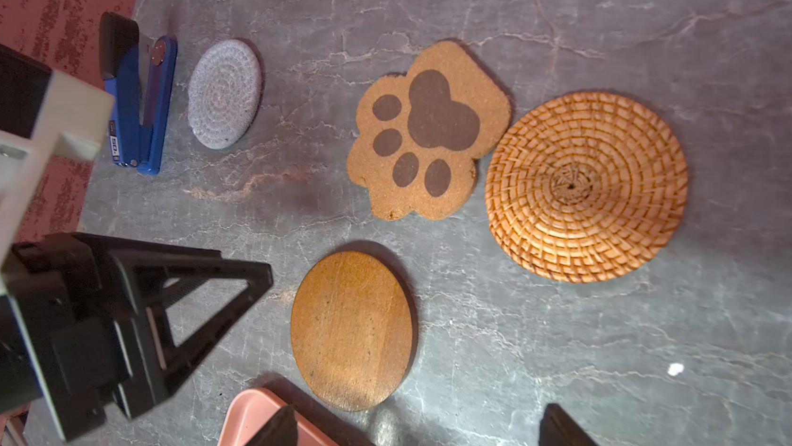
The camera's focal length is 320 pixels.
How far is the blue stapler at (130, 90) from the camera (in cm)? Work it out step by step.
Real span ≈ 13.8 cm
Opposite edges: (120, 165), (139, 32)
Apparent span = √((139 - 120)² + (165 - 32)²) = 134 px
Depth = focal length × real span / apparent span = 320 × 13.8 / 134 = 33.0 cm
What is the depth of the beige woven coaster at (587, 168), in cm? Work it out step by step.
Real span ≈ 10.6 cm
Opposite edges: (586, 92), (586, 281)
Apparent span = 281 - 92 = 189 px
Depth = focal length × real span / apparent span = 320 × 10.6 / 189 = 17.9 cm
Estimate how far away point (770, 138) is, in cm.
16.0
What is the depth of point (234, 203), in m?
0.315
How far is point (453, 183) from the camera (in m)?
0.219
